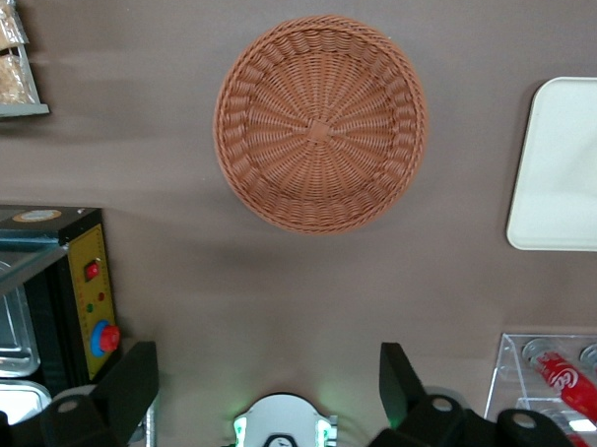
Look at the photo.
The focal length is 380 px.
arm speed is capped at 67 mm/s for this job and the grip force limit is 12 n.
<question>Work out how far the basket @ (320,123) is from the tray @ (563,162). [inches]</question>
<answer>approximately 15.1 inches</answer>
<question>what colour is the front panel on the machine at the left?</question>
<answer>yellow</answer>
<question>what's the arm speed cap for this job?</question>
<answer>67 mm/s</answer>
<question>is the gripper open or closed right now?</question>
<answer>it's open.</answer>
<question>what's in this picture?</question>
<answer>a round woven basket sits on a grey-brown surface with a white tray to the right, red-labelled bottles in a clear bin, a black and yellow machine on the left, some wrapped packages in the top left corner, and black gripper fingers at the bottom.</answer>
